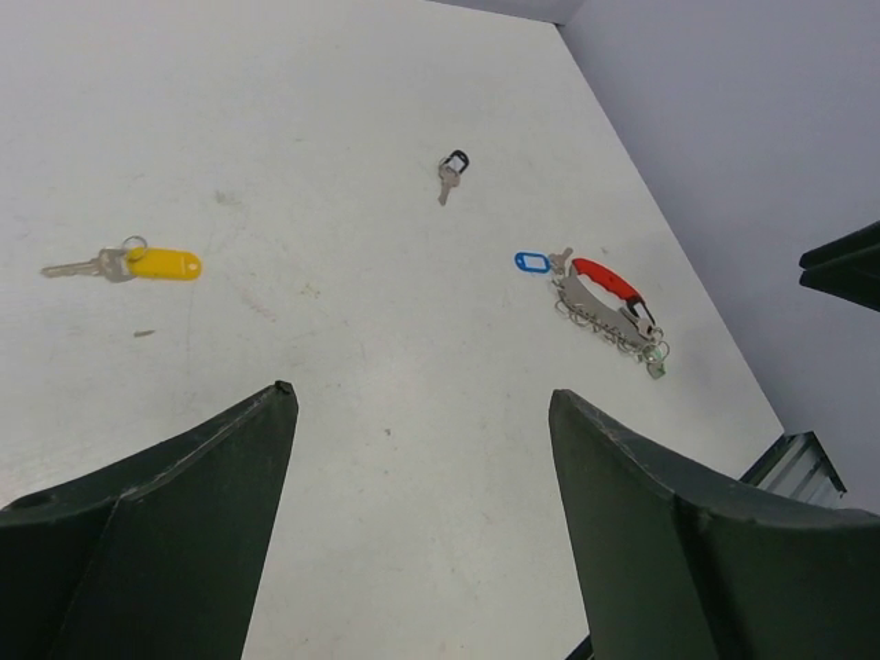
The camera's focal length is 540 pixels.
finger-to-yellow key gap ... 0.302m
